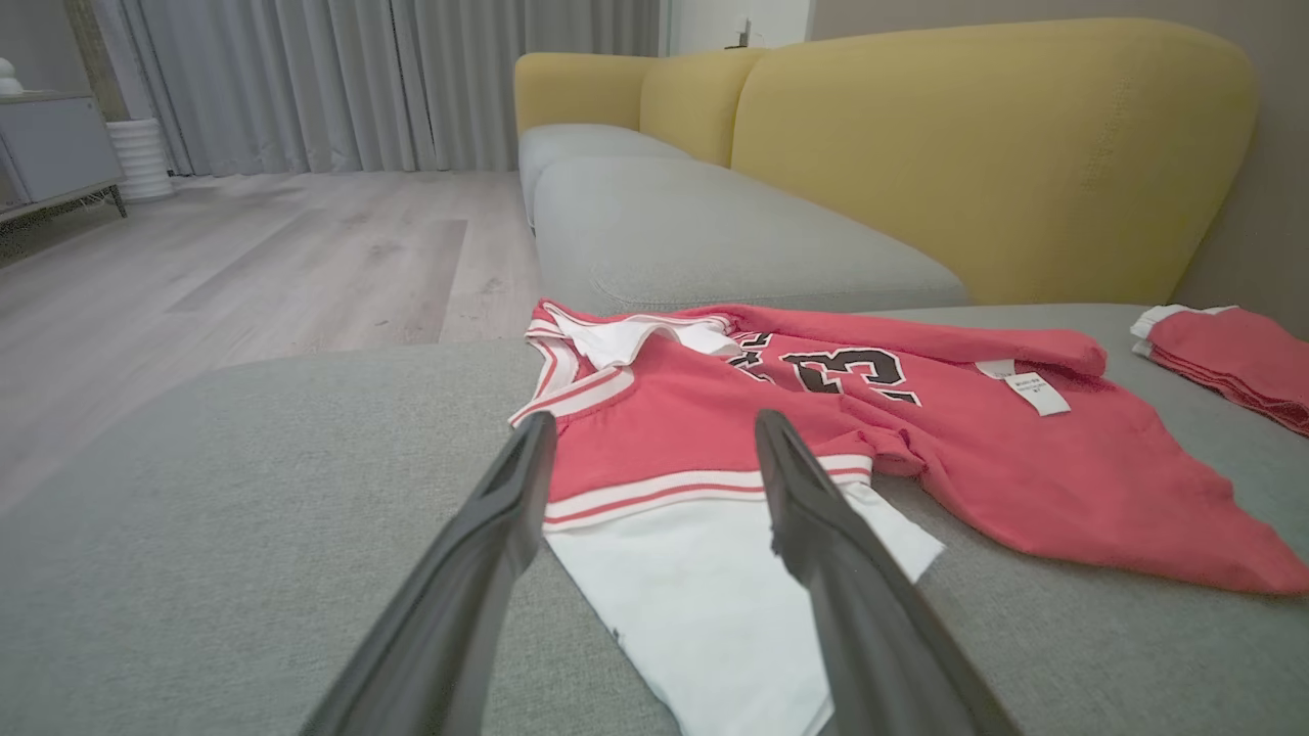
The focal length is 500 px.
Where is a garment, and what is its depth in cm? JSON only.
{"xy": [1183, 333], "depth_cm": 37.0}
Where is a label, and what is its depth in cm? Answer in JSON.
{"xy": [1029, 384], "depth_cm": 31.4}
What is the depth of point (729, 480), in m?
0.24
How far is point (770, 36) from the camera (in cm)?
182.6
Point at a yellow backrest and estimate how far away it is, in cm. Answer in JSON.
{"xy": [1029, 144], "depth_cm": 64.7}
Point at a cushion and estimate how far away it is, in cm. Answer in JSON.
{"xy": [666, 233], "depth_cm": 71.7}
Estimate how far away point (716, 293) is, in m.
0.59
